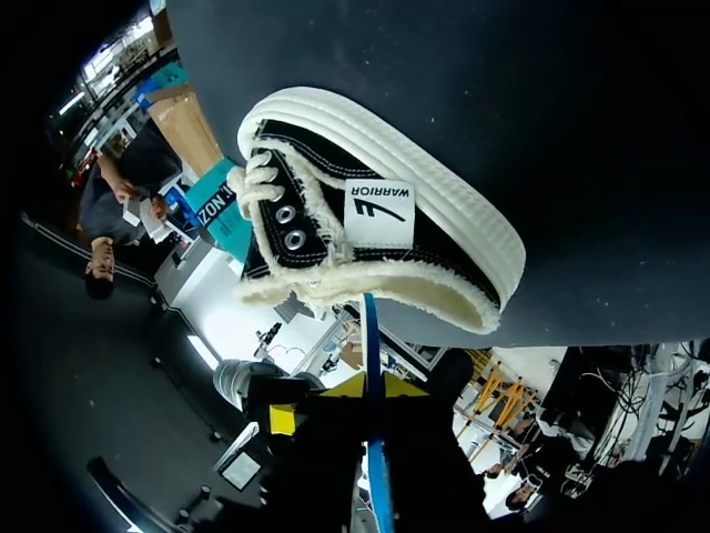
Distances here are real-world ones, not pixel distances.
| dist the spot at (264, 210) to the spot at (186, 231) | 159 in. |
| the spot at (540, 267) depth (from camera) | 5 in. |
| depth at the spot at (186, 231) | 112 in. |
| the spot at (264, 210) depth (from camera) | 5 in. |
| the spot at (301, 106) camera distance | 5 in. |
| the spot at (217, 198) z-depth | 16 in. |
